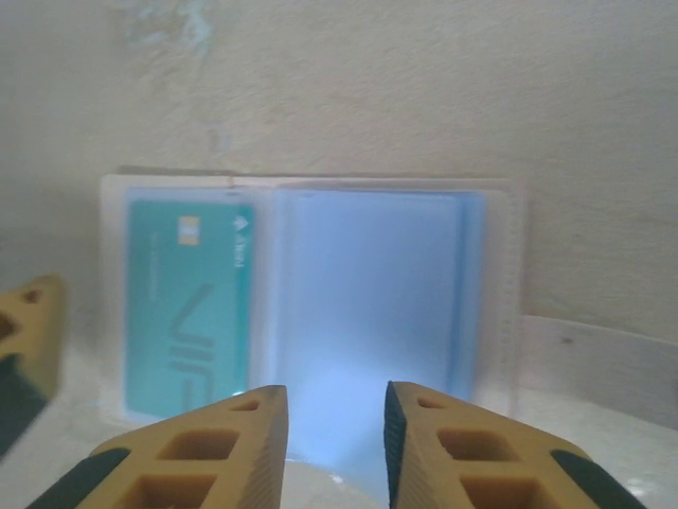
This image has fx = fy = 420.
(1) I'm trying to tell which is farther from the camera, the whole open holder at x=498, y=276 or the teal card at x=185, y=308.
Solution: the teal card
(2) does point x=51, y=427 exceed 10 centimetres in distance from the camera
Solution: yep
(3) What's the spatial distance between the teal card at x=185, y=308 and the whole open holder at x=498, y=276 in cm? A rough figure will do. Write numbers in words.
Solution: eleven centimetres
(4) Quick sanity check: point x=432, y=343 more than 20 centimetres out from the camera?
Solution: nope
(5) Between point x=446, y=30 and point x=403, y=237, what's the distance in cm? A rough figure will do. Write numbers in words.
Solution: seven centimetres
(6) Tell me the distance from the camera to point x=446, y=30. Measure in cm. A rough figure will do. Write numbers in words.
Solution: thirteen centimetres
(7) How far do you reckon point x=168, y=187 is from point x=118, y=137 in cm? A rough figure will do. Write numbers in words.
Solution: four centimetres
